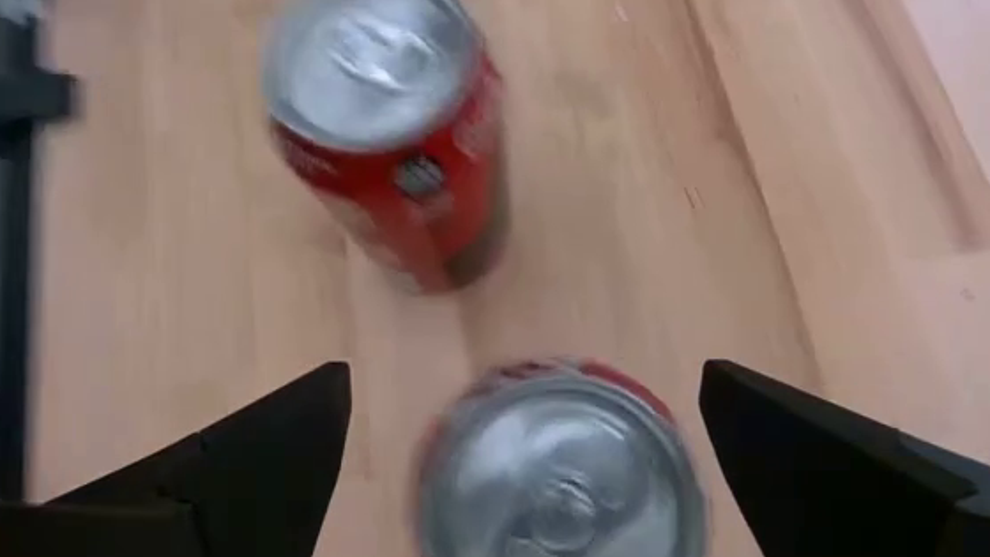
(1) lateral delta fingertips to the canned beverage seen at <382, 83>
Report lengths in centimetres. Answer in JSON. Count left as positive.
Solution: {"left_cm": 3.3}
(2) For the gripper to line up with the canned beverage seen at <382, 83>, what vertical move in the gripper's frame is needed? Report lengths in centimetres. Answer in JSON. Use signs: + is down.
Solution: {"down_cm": -5.2}
